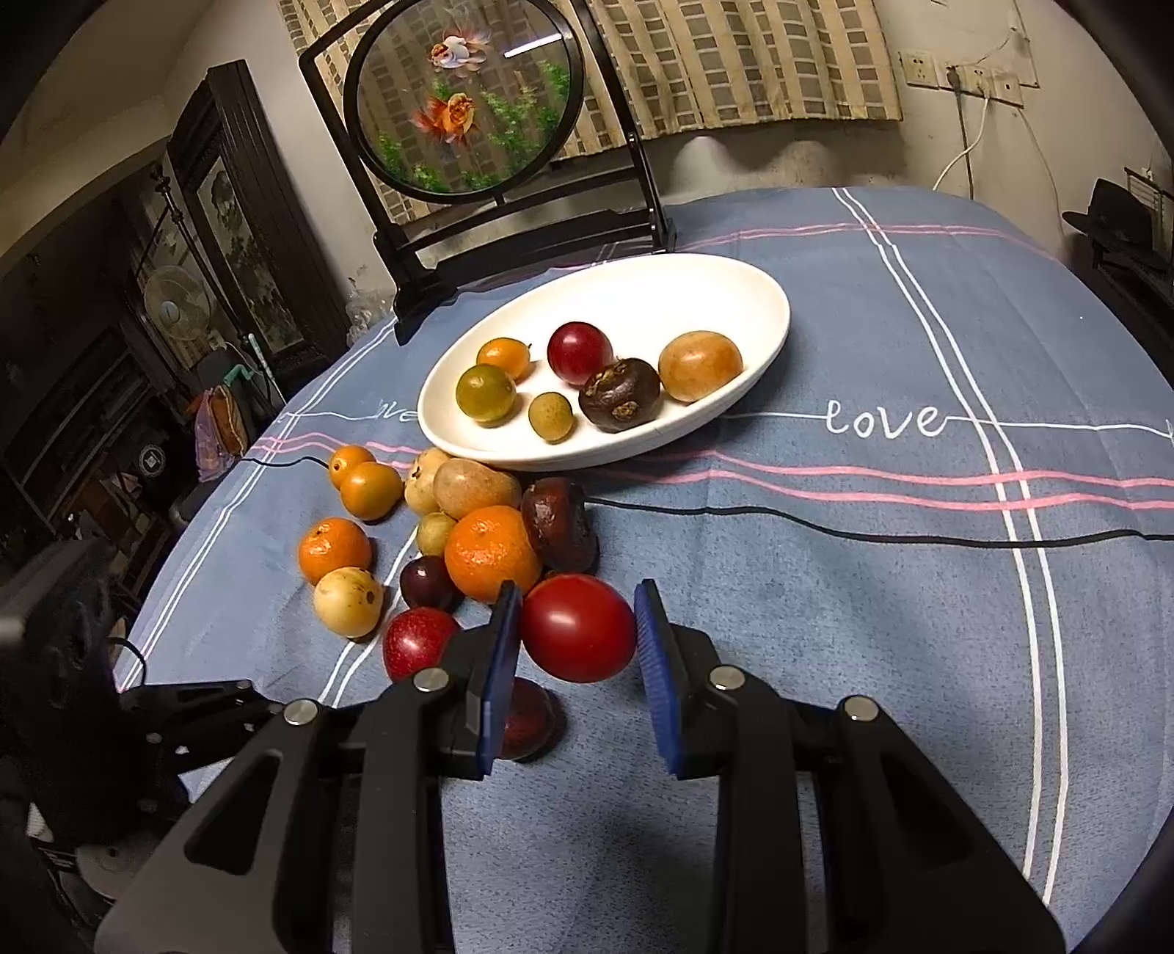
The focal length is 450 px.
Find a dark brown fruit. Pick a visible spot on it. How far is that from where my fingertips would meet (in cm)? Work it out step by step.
Where the fingertips would meet: at (585, 603), depth ~ 12.9 cm
Dark brown fruit: at (621, 395), depth ~ 23.0 cm
Ahead = object depth - fingertip depth = 23.0 - 12.9 = 10.1 cm
Right of the fingertips ~ 2.0 cm
Down from the fingertips ~ -7.9 cm
Straight-line distance = sqrt(ahead**2 + right**2 + down**2) = sqrt(10.1**2 + 2.0**2 + (-7.9)**2) = 13.0 cm
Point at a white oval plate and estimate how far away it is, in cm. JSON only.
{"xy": [650, 299], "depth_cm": 34.1}
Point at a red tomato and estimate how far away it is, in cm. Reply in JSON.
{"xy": [577, 624], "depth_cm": 10.3}
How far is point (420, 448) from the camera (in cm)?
32.1
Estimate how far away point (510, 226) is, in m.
1.129
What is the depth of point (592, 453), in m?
0.199
